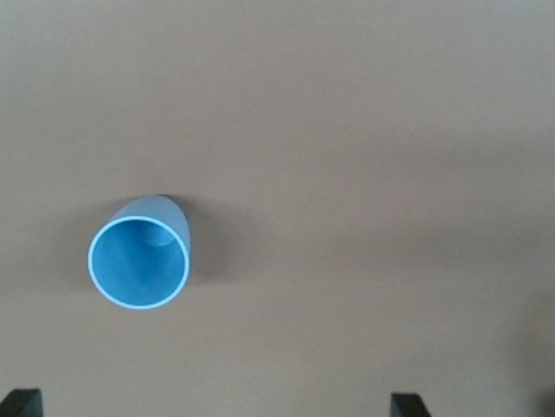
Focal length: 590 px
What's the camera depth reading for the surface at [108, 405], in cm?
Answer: The depth is 61.8 cm.
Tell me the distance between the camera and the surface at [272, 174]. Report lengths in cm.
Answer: It's roughly 55.2 cm from the lens.
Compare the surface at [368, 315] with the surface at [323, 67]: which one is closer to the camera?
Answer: That's the surface at [323, 67].
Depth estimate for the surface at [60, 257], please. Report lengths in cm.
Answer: 56.5 cm or so.
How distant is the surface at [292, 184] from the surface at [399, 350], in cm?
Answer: Somewhere around 21.2 cm.
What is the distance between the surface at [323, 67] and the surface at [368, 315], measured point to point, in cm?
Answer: I'd say 25.2 cm.
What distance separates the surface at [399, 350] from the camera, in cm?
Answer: I'd estimate 61.7 cm.
